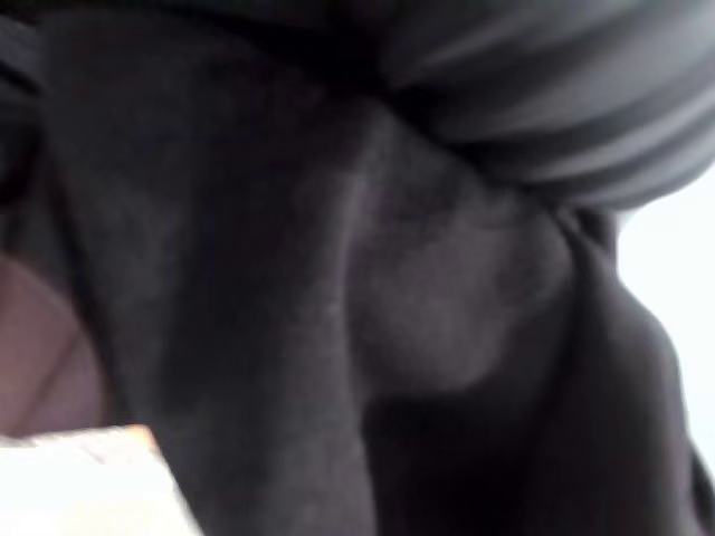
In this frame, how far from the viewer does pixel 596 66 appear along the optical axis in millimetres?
46

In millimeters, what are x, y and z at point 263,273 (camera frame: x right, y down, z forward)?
(-17, -1, 55)

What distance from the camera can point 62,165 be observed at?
54mm

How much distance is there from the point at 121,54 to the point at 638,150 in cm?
8.6

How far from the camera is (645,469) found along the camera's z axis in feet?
0.178

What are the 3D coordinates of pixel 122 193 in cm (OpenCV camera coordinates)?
(-3.9, -1.3, 5.4)

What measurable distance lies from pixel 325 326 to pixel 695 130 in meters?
0.064

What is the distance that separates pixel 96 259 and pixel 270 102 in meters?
0.038

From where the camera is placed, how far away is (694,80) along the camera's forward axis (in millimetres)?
46

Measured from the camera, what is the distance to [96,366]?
5.8 cm

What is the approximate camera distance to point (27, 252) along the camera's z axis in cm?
6.1

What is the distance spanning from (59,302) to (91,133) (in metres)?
0.029

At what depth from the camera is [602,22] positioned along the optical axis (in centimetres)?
4.3

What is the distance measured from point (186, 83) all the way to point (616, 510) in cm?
9.8

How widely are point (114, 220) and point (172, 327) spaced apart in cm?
1.9

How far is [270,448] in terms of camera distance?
1.98 inches

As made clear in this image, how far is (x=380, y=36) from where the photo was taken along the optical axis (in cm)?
5.4

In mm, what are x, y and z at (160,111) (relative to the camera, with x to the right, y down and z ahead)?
(-34, -27, 56)
